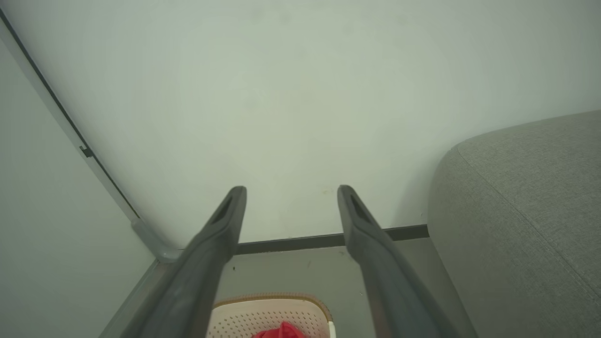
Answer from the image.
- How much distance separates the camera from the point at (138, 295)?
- 71.0 cm
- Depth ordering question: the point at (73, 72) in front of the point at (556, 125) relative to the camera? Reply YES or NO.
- NO
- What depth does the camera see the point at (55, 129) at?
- 56.7 cm
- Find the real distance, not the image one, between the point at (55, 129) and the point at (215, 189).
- 43.4 cm
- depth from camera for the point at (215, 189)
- 68.1 cm
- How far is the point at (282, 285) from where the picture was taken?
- 67.3 cm
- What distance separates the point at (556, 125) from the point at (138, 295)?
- 110.2 cm
